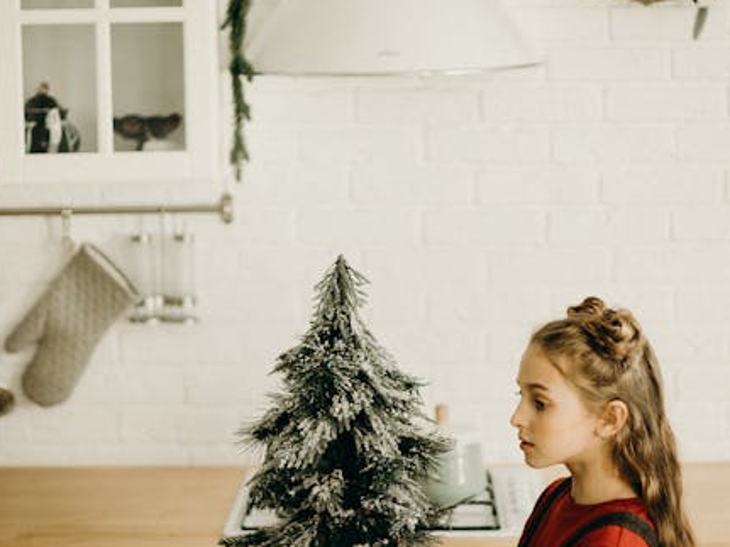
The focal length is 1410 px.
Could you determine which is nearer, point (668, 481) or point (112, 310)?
point (668, 481)

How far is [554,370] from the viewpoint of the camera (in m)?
2.02

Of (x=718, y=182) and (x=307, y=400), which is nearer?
(x=307, y=400)

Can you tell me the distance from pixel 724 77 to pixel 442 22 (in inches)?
38.0

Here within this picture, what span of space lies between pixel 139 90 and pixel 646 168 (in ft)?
3.70

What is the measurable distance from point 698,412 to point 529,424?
4.26 feet

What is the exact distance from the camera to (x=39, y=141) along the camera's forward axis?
9.67ft

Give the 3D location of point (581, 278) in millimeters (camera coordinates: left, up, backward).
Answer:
(-490, -12, -3179)

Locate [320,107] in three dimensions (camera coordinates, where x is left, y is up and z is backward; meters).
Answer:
(0.10, 0.37, -3.15)

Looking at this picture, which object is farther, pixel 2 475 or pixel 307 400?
pixel 2 475

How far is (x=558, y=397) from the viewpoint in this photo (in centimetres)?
201

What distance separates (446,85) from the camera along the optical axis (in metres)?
3.14

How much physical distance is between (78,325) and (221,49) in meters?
0.69

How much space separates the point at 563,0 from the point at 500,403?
3.00ft

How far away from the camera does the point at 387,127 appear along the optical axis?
3.15m

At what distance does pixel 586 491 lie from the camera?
2.05m

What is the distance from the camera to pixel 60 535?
2.74 metres

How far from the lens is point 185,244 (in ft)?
10.4

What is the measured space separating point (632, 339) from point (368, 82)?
1282 mm

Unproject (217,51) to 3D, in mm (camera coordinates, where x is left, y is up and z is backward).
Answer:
(314, 473, -3018)

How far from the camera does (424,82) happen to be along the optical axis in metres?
3.14
